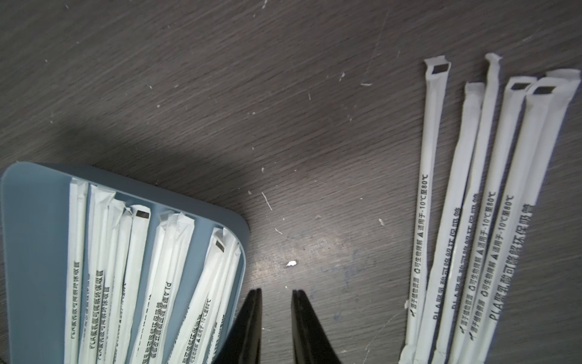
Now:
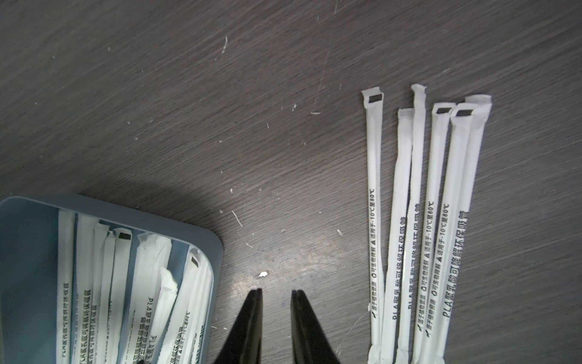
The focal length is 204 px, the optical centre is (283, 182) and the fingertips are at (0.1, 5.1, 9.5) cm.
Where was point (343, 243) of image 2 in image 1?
[384, 234]
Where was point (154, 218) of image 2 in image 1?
[175, 196]
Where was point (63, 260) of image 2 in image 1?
[74, 237]
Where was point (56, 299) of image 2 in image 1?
[66, 278]
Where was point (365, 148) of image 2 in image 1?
[421, 127]
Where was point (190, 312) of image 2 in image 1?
[211, 300]
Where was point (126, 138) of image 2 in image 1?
[147, 105]
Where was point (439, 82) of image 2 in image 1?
[517, 52]
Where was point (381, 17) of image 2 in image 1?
out of view
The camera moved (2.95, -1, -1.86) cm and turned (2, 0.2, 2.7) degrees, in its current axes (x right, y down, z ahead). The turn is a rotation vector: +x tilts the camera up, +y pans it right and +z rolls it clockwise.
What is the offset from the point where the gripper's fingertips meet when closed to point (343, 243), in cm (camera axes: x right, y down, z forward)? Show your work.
Same point in image 1: (384, 234)
Lens distortion: small
Corrected for the turn = (384, 234) rotated by (-2, -0.2, -2.7) degrees = (387, 237)
Shift in x = 387 − 343 = 44 px
Pixels from centre = 387 − 283 = 104 px
Depth = (focal length × move right − pixels from centre × move ahead) / shift = (204 × 2.95 − 104 × (-1.86)) / 44 = (601.8 − (-193.44)) / 44 = 795.24 / 44 = 18.1 cm
Right of the camera ≈ 5.4 cm
Down from the camera ≈ 5.0 cm
Offset = (right, down, depth) − fingertips = (5.4, 5.0, 18.1) − (0.1, 5.1, 9.5) = (5.3, -0.1, 8.6) cm
Between the fingers? no
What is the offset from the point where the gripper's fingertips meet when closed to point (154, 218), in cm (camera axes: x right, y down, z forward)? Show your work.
Same point in image 1: (175, 196)
Lens distortion: small
Corrected for the turn = (175, 196) rotated by (-2, -0.2, -2.7) degrees = (175, 208)
Shift in x = 175 − 154 = 21 px
Pixels from centre = 175 − 283 = -108 px
Depth = (focal length × move right − pixels from centre × move ahead) / shift = (204 × 2.95 − (-108) × (-1.86)) / 21 = (601.8 − 200.88) / 21 = 400.92 / 21 = 19.1 cm
Right of the camera ≈ -12.0 cm
Down from the camera ≈ 3.1 cm
Offset = (right, down, depth) − fingertips = (-12.0, 3.1, 19.1) − (0.1, 5.1, 9.5) = (-12.1, -2.0, 9.6) cm
Between the fingers? no
